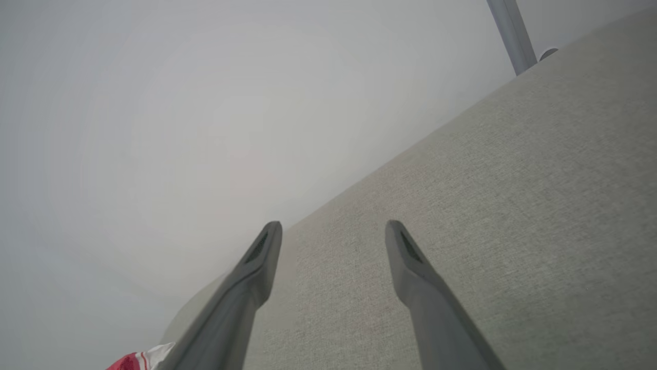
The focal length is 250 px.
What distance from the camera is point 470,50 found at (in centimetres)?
45.9

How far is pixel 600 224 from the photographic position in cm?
15.7

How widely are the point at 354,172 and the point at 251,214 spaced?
285 mm

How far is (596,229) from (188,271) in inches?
33.95

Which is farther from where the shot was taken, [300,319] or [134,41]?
[134,41]

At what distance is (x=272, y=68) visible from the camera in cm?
48.0

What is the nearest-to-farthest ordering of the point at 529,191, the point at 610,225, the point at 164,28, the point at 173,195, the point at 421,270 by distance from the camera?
the point at 421,270
the point at 610,225
the point at 529,191
the point at 164,28
the point at 173,195

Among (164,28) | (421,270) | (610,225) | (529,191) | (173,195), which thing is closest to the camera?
(421,270)

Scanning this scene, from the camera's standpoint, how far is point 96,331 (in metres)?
0.848

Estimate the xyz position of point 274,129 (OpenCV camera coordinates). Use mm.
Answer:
(-111, -116, 544)

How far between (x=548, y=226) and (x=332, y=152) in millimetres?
435

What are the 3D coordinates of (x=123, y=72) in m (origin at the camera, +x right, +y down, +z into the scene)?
(-0.376, -0.205, 0.460)

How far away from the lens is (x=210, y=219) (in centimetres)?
65.9

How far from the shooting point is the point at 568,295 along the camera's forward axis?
0.147 meters

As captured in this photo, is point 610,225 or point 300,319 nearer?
point 610,225

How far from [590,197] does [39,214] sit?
3.400 ft

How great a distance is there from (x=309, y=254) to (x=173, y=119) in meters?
0.409

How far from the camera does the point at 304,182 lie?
24.14 inches

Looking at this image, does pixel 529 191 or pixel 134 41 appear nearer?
pixel 529 191

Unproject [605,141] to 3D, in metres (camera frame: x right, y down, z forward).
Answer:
(0.219, -0.033, 0.190)

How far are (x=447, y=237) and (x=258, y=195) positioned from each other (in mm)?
486

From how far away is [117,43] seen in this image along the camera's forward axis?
43.2 cm

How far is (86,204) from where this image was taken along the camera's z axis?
624mm
